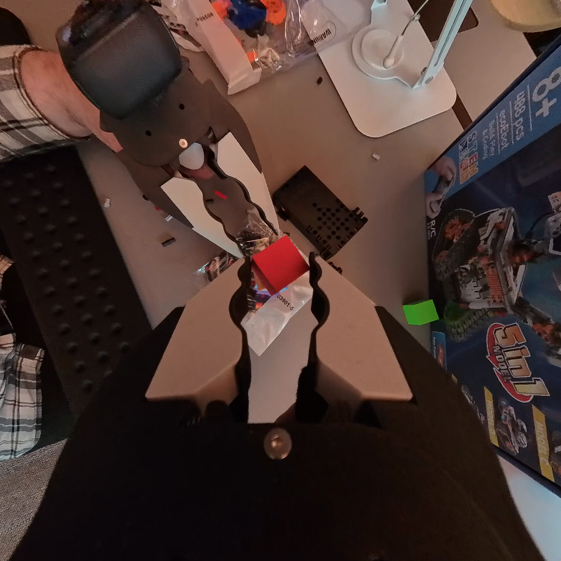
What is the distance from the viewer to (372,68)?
33.2cm

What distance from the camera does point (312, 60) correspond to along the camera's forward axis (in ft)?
1.098

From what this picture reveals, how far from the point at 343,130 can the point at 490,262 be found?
0.245 metres

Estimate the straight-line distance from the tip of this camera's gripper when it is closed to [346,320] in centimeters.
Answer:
7.6

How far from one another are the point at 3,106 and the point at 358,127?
14.61 inches

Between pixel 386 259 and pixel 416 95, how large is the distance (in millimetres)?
247

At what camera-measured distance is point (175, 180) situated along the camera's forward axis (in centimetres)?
19.1

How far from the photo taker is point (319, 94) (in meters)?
0.330

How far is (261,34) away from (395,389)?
43.6 centimetres

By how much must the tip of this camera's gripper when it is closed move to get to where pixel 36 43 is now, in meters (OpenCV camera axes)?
(-0.309, -0.286, 0.145)

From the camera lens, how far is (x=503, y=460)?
11.60 inches

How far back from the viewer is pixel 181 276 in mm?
285

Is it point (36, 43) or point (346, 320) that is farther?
point (36, 43)

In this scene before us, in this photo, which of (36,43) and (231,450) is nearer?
(231,450)

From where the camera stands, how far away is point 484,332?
0.221 metres

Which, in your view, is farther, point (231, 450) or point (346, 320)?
point (346, 320)

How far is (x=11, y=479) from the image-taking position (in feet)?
2.795

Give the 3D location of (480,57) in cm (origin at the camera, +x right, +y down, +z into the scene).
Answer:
(30.6, -34.2, 36.1)

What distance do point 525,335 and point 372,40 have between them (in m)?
0.415

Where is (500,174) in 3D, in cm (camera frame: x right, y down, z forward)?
(19.7, -9.5, 21.1)

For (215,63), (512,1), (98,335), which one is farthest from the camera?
(215,63)

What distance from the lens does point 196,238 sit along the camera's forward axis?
0.292 meters

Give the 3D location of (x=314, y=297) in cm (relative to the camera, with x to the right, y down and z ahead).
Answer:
(1.6, 0.8, 10.8)

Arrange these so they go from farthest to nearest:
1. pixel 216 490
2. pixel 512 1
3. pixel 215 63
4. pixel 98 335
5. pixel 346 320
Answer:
pixel 215 63 → pixel 98 335 → pixel 512 1 → pixel 346 320 → pixel 216 490

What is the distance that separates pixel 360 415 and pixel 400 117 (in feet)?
1.333

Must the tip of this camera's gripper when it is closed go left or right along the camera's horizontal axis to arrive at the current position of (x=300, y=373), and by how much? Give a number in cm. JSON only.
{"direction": "right", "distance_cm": 2.4}

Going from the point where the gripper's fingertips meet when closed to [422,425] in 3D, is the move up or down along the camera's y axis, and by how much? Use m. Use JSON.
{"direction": "down", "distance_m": 0.050}
